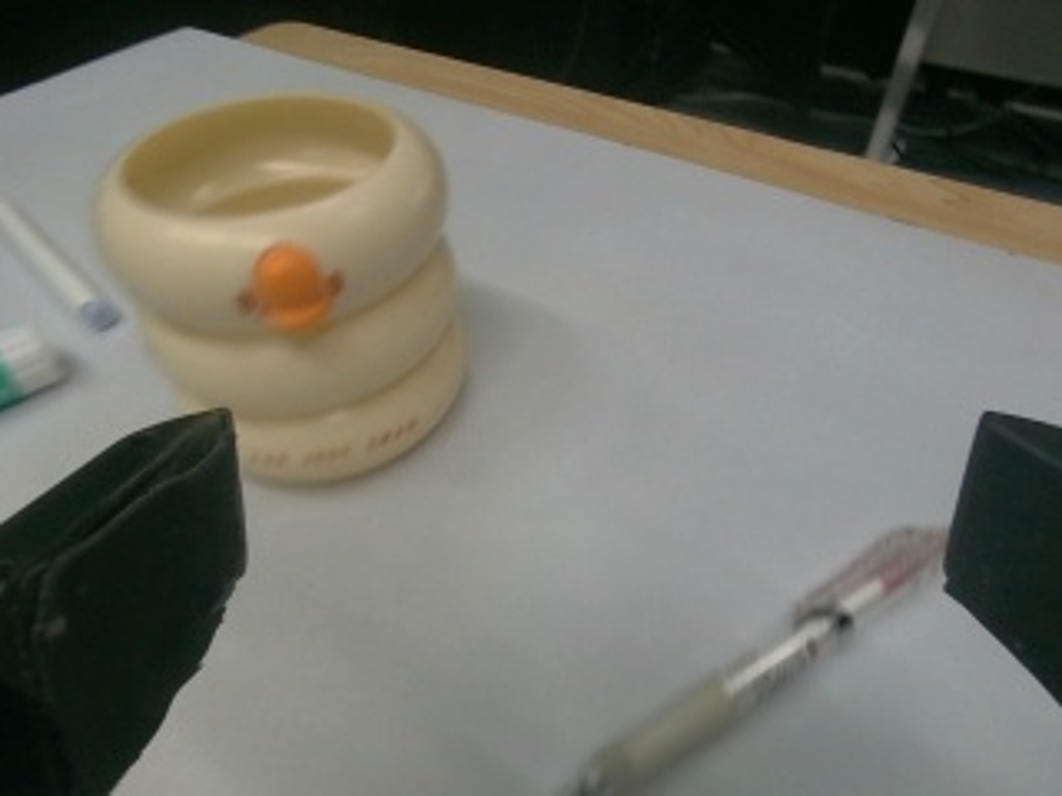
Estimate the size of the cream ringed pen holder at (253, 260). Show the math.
Actual span ≈ 12.7 cm
Edges: (258, 102), (306, 483)
Span in the image = sqrt((306 - 258)^2 + (483 - 102)^2) = 384 px
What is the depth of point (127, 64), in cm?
52.8
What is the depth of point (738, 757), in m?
0.182
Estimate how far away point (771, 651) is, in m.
0.192
